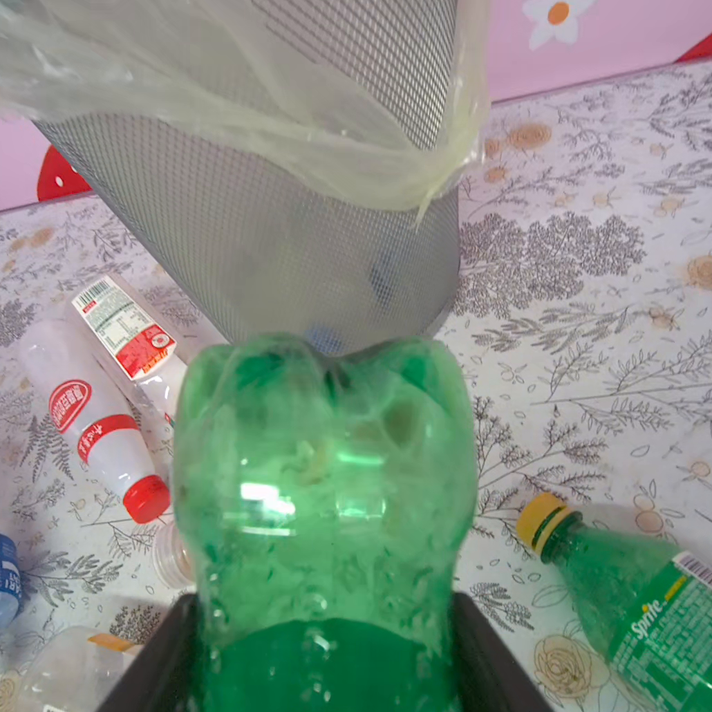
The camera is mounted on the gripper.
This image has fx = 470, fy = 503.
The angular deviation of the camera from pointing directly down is 36°.
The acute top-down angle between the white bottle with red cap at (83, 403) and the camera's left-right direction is 48°.
